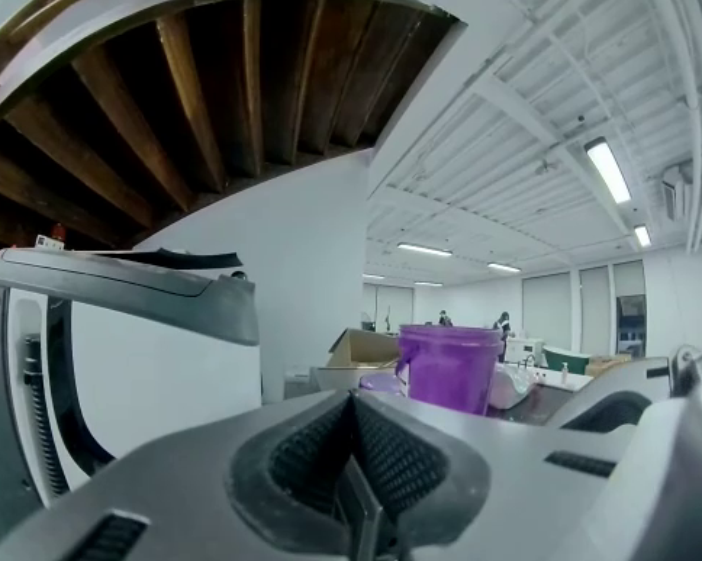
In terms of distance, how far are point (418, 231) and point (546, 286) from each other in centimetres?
347.8

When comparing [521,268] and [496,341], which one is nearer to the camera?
[496,341]

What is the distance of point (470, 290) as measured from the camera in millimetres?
5075

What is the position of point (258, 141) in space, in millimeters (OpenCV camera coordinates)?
(-547, -839, 1127)

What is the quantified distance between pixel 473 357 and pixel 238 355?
325mm

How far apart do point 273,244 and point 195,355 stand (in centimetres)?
133.7

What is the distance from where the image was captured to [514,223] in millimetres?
2971

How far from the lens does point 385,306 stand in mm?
5265

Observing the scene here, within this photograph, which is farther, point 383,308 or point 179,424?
point 383,308

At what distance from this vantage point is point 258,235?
1437 millimetres

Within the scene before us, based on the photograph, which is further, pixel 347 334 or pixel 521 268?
pixel 521 268

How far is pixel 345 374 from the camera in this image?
23.52 inches

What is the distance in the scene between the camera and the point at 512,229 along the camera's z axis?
10.389 ft

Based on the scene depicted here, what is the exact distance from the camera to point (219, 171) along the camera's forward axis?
3.840ft

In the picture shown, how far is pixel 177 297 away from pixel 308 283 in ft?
4.354

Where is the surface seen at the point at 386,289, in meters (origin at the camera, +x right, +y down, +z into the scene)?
(0.872, 0.212, 5.309)

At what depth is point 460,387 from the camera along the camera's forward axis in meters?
0.251
